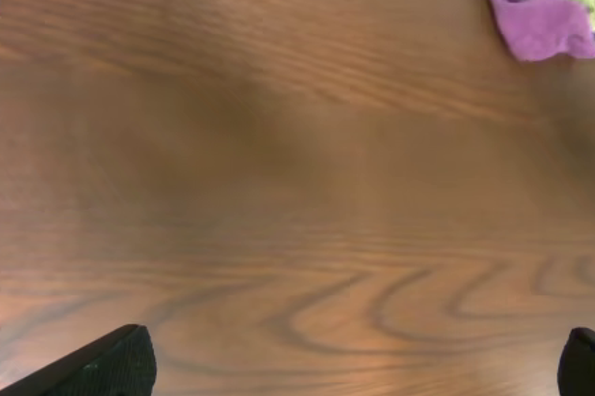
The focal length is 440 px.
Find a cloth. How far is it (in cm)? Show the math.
Position in the image: (542, 21)
Endpoints: (497, 24), (588, 24)
Size in the image = 588 - 497 = 91 px
Actual size ≈ 13.4 cm
Distance = focal length * actual size / size in the image = 440 * 13.4 / 91 = 64.8 cm
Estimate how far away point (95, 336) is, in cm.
31.6
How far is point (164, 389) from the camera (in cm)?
32.9
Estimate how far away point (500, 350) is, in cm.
49.5
